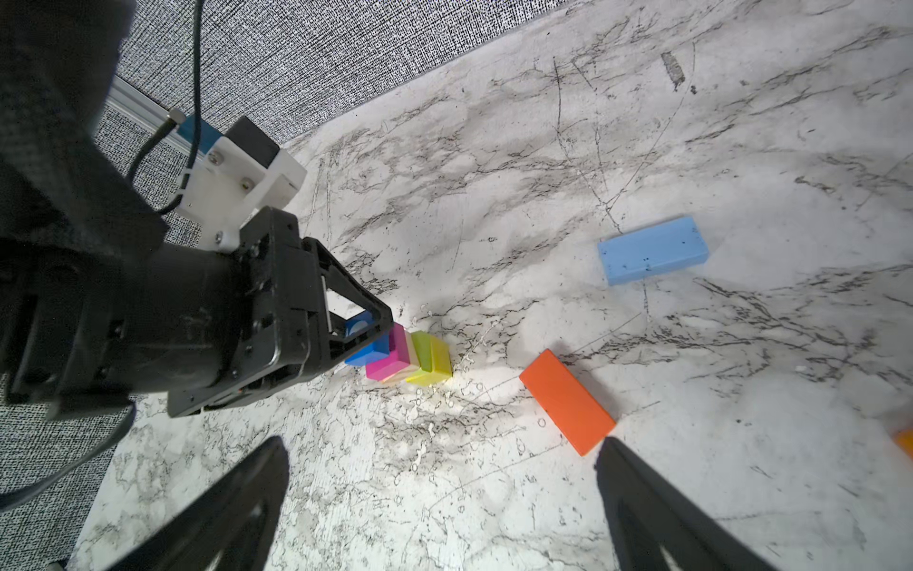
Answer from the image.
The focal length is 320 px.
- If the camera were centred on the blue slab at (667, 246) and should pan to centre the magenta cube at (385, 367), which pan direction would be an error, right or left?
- Right
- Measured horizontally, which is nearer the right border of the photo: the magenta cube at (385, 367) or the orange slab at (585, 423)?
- The orange slab
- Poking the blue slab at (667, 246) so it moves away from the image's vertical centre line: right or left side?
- Left
